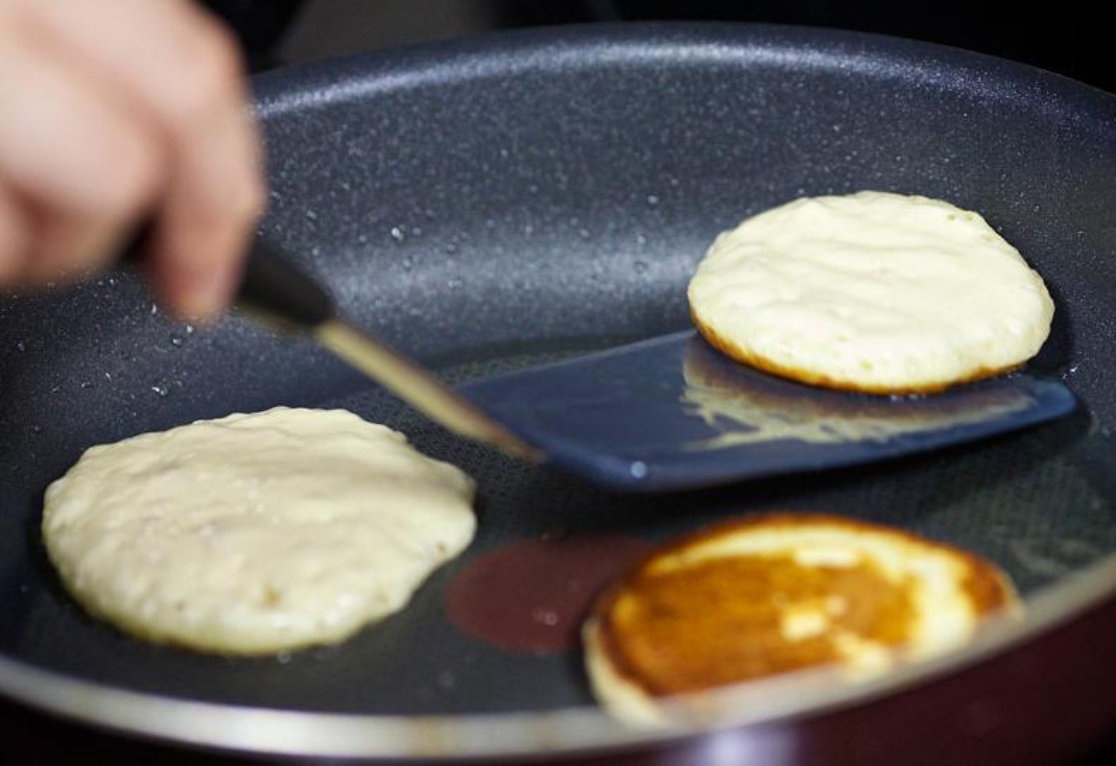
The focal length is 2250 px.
Query: Quick one: depth of the raw pancake batter located at (254, 530), in cm?
Result: 50.5 cm
Query: Which of these is closer to the viewer: the spatula located at (656, 400) or the spatula handle located at (283, 290)?
Result: The spatula handle
Query: Report the point-to-point distance between the spatula located at (656, 400) and the raw pancake batter located at (254, 530). [cm]
Result: 10.0 cm
Query: closer one? point (622, 199) / the pancake located at (783, 607)
Result: The pancake located at (783, 607)
Query: What's the distance to point (352, 270) from the camera position, in cm?
Result: 61.9 cm
Query: Estimate how far from the lens point (43, 349) is. [cm]
Result: 57.5 cm
Query: What's the length of the vector from point (622, 199) to the pancake located at (783, 607), in cm?
Result: 20.2 cm
